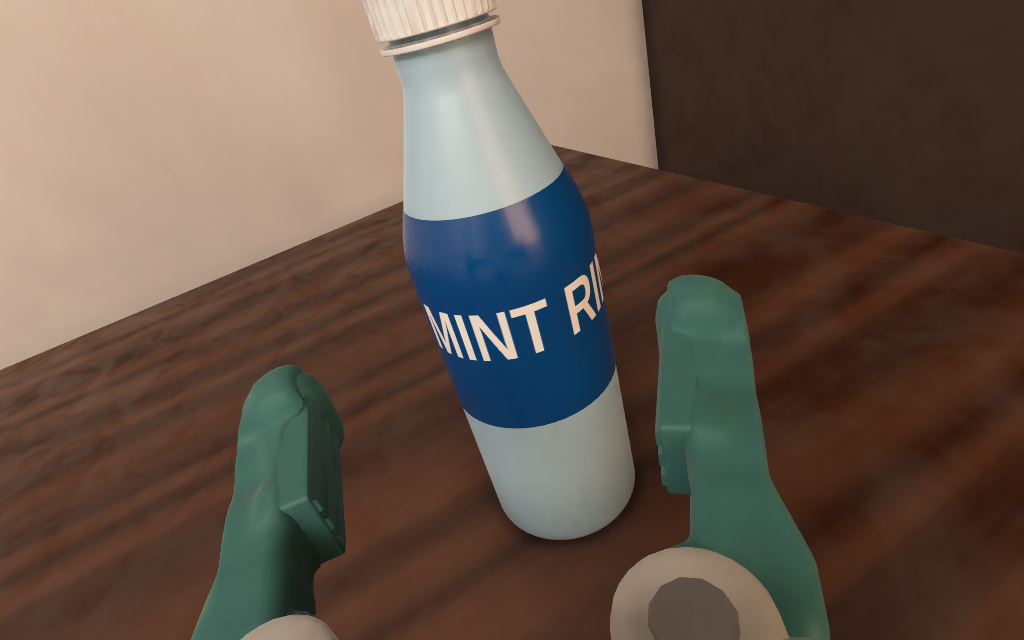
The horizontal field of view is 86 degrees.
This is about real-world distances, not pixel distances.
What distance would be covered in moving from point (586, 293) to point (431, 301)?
0.169 ft

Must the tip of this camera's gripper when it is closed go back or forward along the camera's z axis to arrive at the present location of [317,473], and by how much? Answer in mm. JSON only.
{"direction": "back", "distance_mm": 26}

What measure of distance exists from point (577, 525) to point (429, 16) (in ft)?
0.64

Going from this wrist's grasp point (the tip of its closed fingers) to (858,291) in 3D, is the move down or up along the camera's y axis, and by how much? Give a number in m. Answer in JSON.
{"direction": "up", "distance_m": 0.026}

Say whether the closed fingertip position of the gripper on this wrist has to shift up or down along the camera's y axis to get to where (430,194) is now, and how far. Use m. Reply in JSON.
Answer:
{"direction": "up", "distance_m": 0.046}

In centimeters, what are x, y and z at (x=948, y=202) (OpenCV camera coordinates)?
(48.5, -13.0, 60.8)

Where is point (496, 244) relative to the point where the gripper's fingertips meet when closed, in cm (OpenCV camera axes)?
(0.0, -3.1, 3.9)

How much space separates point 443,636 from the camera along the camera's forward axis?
8.58 inches

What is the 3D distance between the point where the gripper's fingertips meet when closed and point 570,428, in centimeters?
8.9

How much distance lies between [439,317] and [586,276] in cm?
5.1

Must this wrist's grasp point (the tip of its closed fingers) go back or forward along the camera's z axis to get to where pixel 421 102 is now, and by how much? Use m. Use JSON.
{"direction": "forward", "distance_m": 0.034}

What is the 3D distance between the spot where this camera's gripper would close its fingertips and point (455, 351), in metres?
0.07

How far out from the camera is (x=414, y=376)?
369mm

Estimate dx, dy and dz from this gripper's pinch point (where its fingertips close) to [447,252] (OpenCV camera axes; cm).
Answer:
(-1.5, -2.9, 4.3)

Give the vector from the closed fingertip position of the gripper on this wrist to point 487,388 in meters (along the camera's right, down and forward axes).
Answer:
(-0.004, 0.015, 0.070)

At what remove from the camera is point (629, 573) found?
0.07m

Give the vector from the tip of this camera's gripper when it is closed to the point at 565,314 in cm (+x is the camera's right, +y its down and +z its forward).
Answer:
(2.2, -1.1, 5.6)

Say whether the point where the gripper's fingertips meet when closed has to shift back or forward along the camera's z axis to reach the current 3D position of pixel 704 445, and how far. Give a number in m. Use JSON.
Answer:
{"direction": "back", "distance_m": 0.043}

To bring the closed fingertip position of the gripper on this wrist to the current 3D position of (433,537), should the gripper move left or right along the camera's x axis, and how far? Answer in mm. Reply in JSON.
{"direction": "left", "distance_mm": 32}

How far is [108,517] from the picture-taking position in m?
0.33
